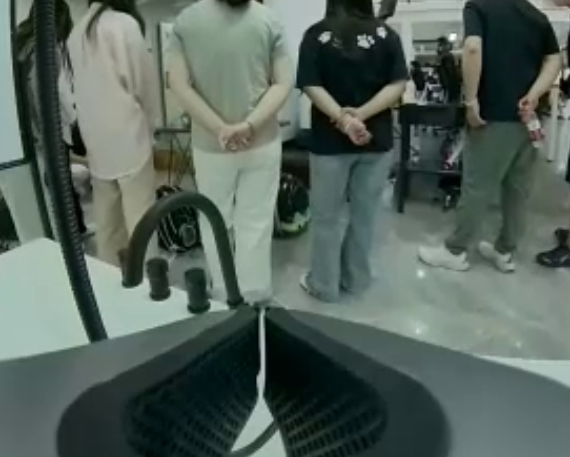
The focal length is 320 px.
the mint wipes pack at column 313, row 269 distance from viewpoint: not found
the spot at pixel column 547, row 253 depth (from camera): 5.3ft
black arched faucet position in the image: column 141, row 232
